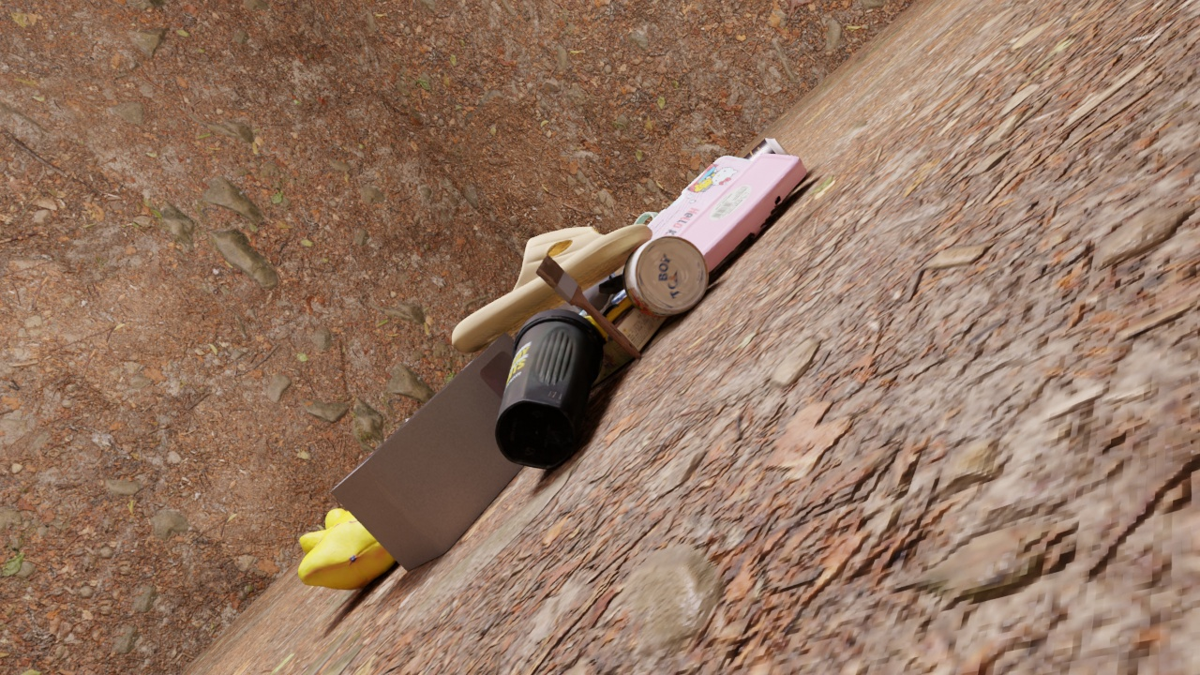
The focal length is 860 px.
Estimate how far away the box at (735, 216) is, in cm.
104.1
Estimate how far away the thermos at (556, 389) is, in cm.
83.8
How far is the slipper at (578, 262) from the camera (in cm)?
97.5
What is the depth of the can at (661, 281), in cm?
92.7
